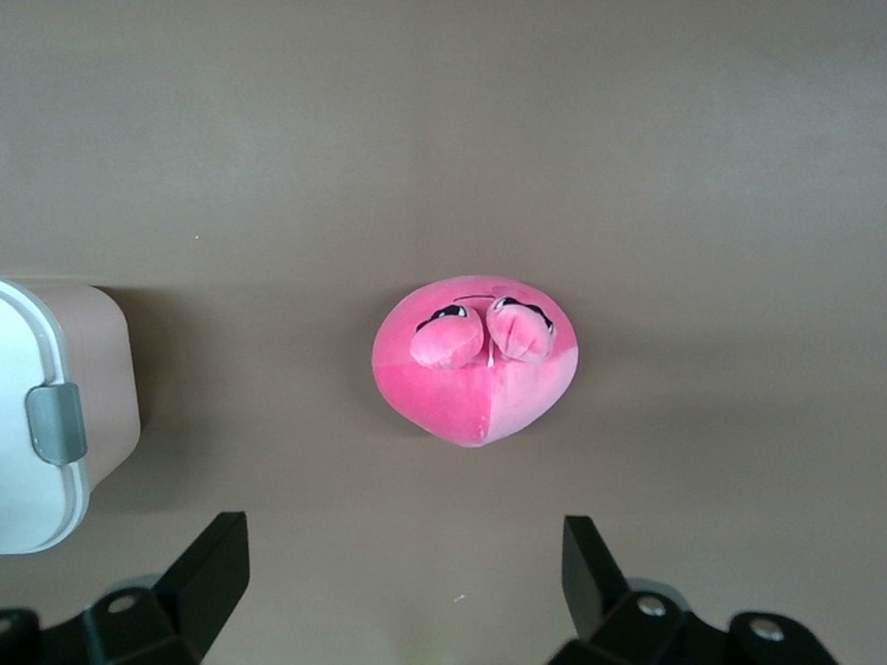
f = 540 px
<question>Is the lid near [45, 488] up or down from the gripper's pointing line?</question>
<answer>It's down in the gripper's frame.</answer>
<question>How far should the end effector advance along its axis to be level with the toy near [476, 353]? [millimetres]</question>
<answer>Around 232mm forward.</answer>
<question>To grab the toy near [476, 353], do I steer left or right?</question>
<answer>Right, no doubt.</answer>
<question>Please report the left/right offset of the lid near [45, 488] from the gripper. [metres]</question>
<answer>0.312m left.</answer>
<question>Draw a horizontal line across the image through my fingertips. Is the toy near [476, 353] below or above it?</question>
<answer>The toy near [476, 353] appears above the fingertips in the image.</answer>
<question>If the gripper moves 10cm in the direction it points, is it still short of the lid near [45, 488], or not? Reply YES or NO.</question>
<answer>YES</answer>
